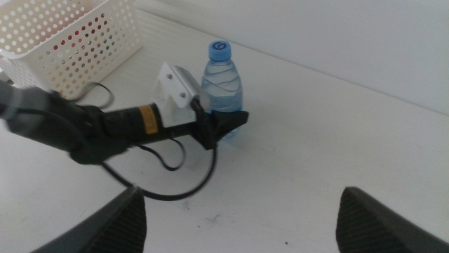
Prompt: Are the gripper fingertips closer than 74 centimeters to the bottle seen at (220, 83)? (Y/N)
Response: Y

